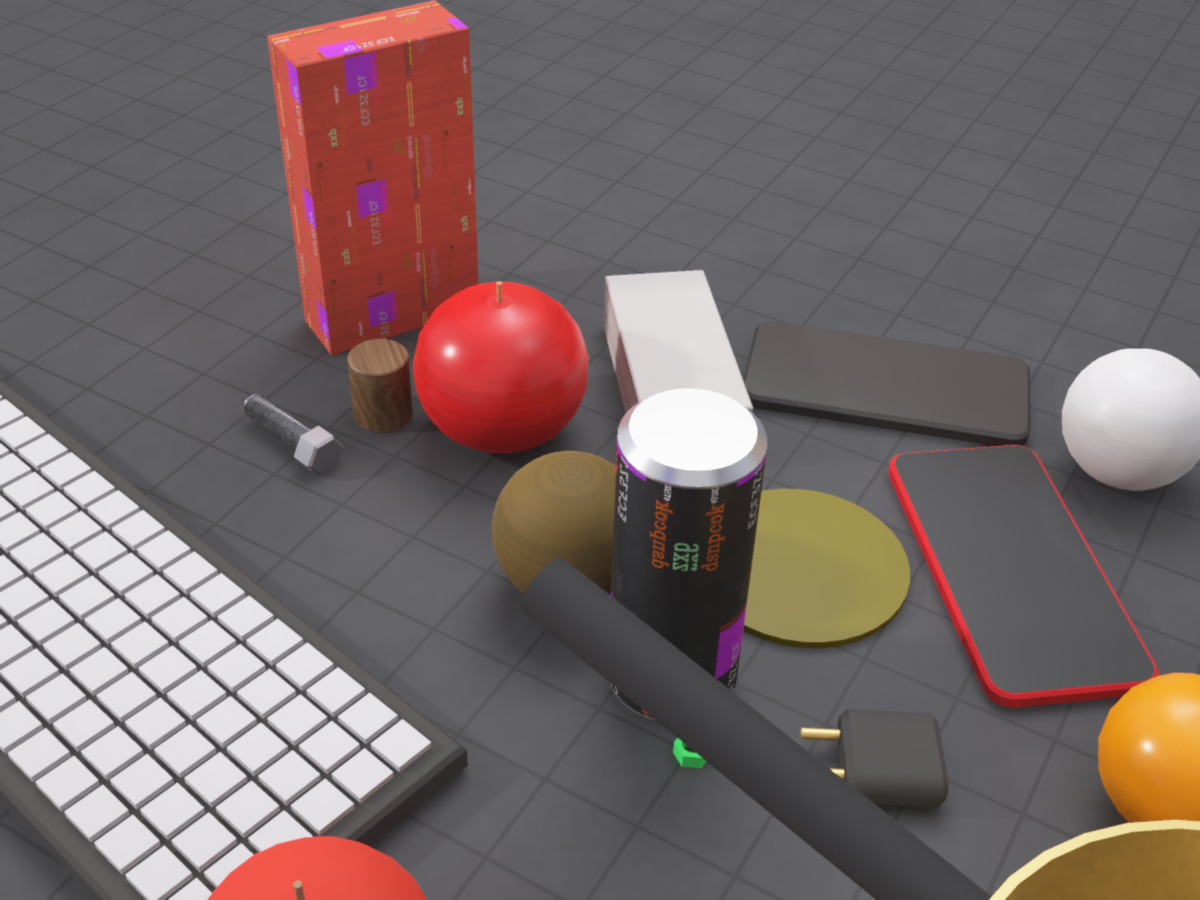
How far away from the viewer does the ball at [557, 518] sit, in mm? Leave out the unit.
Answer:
576
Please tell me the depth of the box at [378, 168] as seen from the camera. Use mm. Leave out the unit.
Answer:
701
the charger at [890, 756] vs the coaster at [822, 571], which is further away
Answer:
coaster
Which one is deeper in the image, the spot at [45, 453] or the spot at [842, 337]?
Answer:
spot at [842, 337]
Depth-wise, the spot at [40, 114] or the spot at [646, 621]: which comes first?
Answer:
spot at [646, 621]
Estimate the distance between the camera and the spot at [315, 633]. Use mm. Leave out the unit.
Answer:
587
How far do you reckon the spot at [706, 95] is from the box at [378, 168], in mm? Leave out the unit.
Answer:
358
